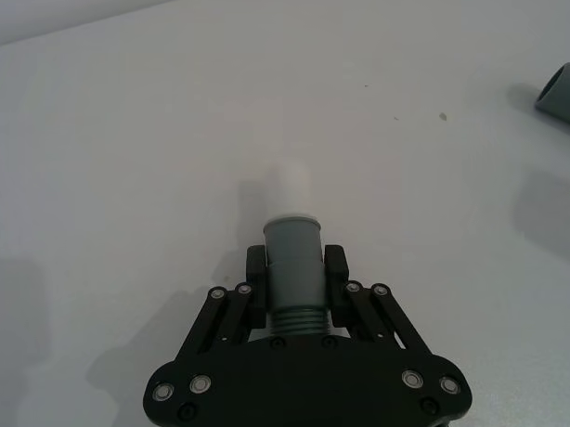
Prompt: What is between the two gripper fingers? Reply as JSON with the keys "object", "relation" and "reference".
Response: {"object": "grey cylindrical piece", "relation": "between", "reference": "gripper fingers"}

Prompt: Guess how far the spot at pixel (265,279) is from the lens. Answer in mm. Leave out the unit.
Response: 155

Prompt: Depth to the spot at pixel (427,127), please. Answer in mm. Leave out the unit.
Response: 226

Prompt: Looking at this photo, is the point at (292,242) or the table at (126,133) farther from where the picture was taken?
Response: table

Prompt: What's the z-distance of the spot at pixel (350,182) from the camera (mm)? Leave out the unit.
Response: 204

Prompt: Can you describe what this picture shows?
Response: A black two-fingered gripper holds a grey cylinder with a ridged end over a plain pale surface, with part of another dark, hollow cylinder visible at the right edge.

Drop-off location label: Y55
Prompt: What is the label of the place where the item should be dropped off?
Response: Y55

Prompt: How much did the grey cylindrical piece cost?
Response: The photo can't tell me that.

